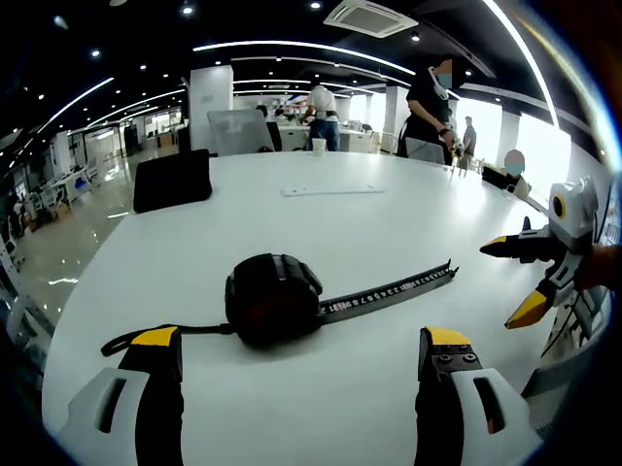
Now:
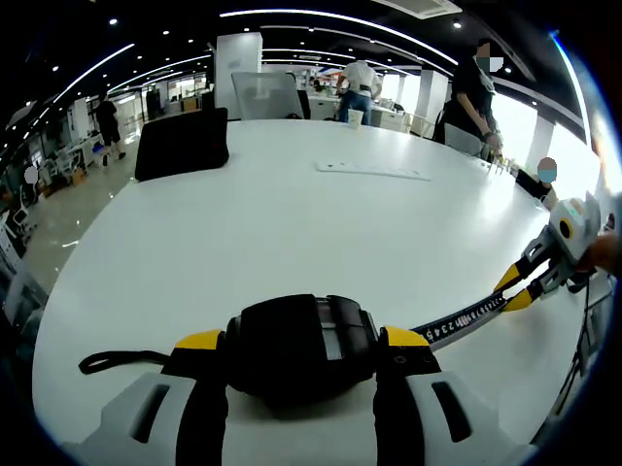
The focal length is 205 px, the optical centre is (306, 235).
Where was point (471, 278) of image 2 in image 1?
[417, 261]
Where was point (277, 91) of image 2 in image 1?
[248, 125]
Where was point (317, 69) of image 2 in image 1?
[286, 98]
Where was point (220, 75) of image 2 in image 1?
[194, 109]
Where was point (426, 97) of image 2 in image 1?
[392, 113]
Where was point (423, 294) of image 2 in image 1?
[370, 275]
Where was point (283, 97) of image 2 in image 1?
[254, 130]
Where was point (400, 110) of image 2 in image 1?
[369, 129]
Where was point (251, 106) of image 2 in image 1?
[225, 139]
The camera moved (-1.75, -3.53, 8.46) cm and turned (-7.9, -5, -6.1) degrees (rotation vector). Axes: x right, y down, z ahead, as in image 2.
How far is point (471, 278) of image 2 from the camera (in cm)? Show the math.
In image 1: (417, 261)
Lens distortion: too large to triangulate
Depth by eye ≈ 20.9 cm
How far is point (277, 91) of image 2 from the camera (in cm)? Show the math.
In image 1: (248, 125)
Lens distortion: too large to triangulate
Depth by eye ≈ 94.5 cm
